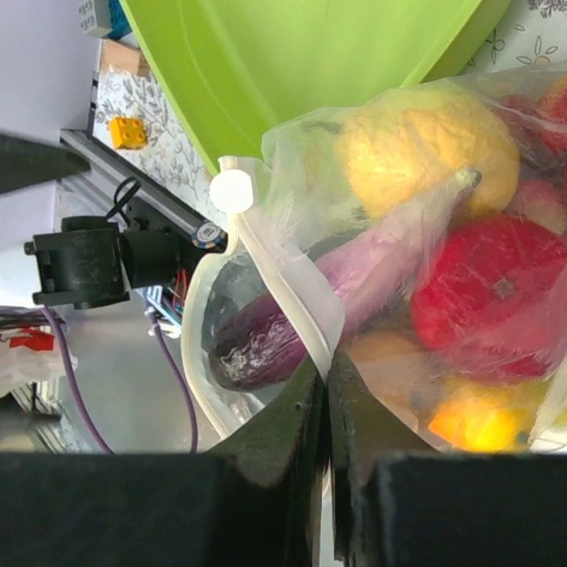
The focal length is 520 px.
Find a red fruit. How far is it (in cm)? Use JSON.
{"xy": [496, 297], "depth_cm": 19.0}
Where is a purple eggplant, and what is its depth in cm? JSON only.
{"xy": [369, 267], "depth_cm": 17.9}
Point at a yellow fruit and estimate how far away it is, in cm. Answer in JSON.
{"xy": [425, 132], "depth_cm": 20.5}
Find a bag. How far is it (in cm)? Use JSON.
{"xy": [458, 233], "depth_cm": 19.6}
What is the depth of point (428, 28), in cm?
35.8
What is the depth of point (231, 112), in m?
0.453
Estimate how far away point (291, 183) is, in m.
0.184
